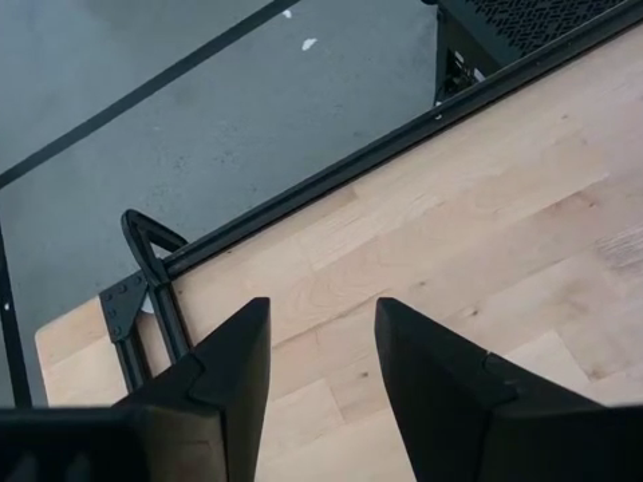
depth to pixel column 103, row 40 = 185.8 centimetres.
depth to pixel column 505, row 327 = 38.7 centimetres.
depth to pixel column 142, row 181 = 159.8 centimetres.
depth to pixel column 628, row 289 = 37.5 centimetres.
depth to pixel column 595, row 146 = 41.2 centimetres.
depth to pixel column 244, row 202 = 146.9 centimetres.
